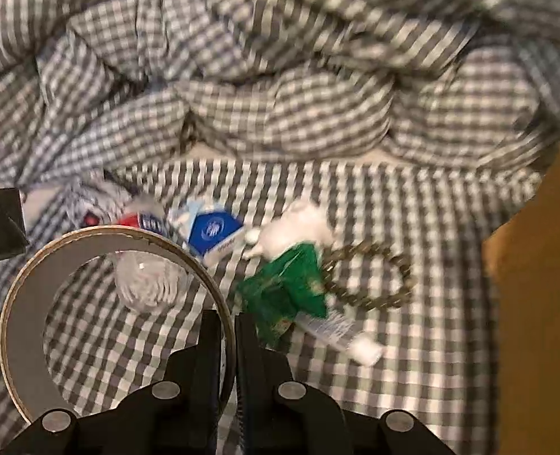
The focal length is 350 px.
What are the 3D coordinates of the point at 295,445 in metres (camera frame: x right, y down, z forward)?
(0.005, 0.046, 0.065)

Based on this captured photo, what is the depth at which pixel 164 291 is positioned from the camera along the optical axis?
0.296 m

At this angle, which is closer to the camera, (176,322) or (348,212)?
(176,322)

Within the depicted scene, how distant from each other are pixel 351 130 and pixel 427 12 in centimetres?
15.8

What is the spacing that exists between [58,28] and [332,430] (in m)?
0.499

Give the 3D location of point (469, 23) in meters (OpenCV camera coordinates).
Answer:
(0.207, -0.208, 0.283)

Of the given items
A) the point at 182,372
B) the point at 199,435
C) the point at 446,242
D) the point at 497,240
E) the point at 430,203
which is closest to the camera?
the point at 199,435

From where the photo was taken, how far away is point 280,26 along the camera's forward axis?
0.309m

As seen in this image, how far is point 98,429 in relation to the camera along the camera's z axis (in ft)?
0.190

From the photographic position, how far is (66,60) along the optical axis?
373mm

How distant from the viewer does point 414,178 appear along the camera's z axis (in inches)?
14.33

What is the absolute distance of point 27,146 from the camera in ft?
1.321

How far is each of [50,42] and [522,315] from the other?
1.873 ft

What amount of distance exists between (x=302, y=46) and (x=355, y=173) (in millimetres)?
150

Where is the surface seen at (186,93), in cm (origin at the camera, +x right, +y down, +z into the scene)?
(-10.9, -16.4, 39.5)

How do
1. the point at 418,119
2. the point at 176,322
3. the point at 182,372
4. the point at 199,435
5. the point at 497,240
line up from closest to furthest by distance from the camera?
the point at 199,435 → the point at 182,372 → the point at 497,240 → the point at 176,322 → the point at 418,119

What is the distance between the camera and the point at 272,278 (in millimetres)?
276

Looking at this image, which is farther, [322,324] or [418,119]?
[418,119]

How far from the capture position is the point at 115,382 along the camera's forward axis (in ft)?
0.813

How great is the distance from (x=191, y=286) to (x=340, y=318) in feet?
0.453

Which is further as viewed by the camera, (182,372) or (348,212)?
(348,212)

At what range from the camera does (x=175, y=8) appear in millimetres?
359

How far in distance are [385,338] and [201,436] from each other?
8.81 inches
